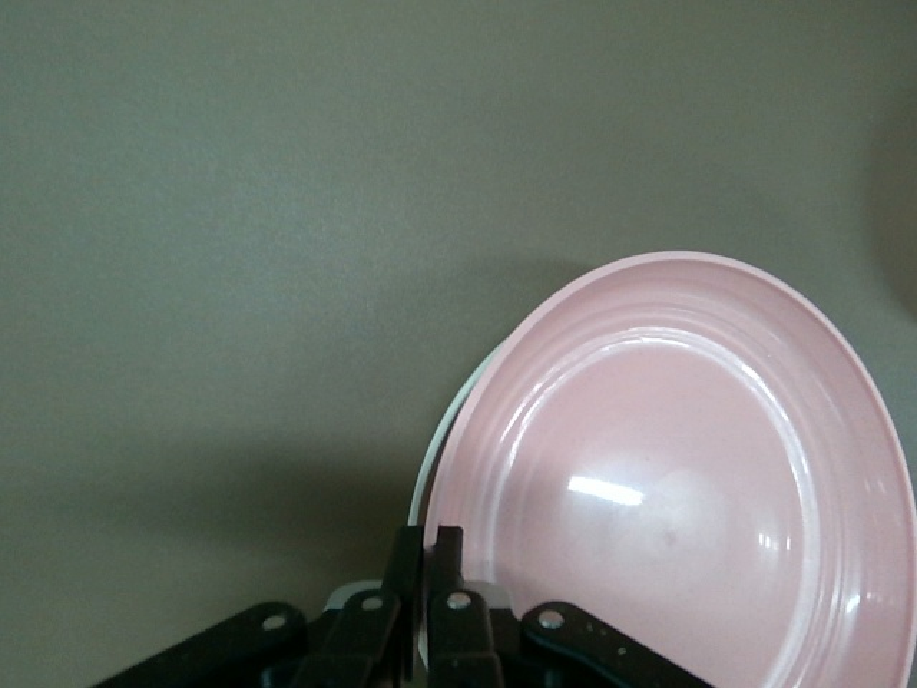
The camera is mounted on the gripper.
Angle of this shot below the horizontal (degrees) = 80
